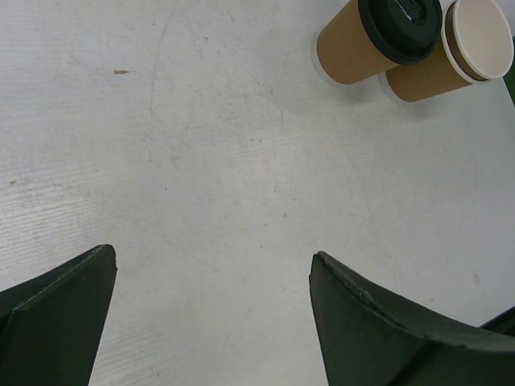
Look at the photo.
### What direction, left or right, puts the gripper in line with the black lid @ (x=400, y=5)?
right

### how far is the black lid @ (x=400, y=5) in front of gripper along the direction its pointing
Report lengths in cm.
26.0

